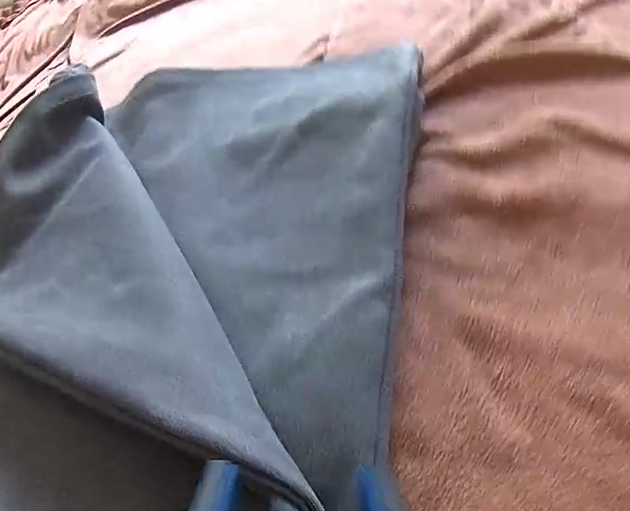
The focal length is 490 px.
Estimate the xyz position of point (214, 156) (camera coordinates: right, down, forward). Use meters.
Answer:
(-0.063, -0.065, 0.313)

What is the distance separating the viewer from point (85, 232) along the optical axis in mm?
246

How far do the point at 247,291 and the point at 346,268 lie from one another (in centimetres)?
5.1

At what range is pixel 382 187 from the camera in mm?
276

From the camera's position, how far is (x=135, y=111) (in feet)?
1.197

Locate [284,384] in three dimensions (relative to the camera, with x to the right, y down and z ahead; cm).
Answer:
(-1.3, 5.7, 21.4)

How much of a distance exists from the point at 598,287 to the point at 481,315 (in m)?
0.069

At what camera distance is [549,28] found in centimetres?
38.5

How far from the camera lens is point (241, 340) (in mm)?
232

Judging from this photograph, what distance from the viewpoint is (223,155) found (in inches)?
12.31

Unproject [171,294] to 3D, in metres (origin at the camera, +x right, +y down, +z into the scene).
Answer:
(-0.062, 0.016, 0.210)

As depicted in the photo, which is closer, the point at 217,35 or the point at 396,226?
the point at 396,226

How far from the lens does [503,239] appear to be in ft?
0.866

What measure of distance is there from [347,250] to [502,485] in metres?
0.137

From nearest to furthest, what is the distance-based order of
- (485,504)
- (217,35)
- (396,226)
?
1. (485,504)
2. (396,226)
3. (217,35)

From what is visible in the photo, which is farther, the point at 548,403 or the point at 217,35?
the point at 217,35

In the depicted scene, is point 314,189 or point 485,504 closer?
point 485,504

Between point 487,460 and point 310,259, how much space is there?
0.433 feet

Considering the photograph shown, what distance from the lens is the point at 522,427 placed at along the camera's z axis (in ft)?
0.665

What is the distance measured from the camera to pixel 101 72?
0.546 m

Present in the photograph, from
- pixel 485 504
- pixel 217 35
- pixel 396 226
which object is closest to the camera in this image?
pixel 485 504

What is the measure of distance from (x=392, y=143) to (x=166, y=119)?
0.545 ft

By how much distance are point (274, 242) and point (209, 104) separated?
0.477 feet
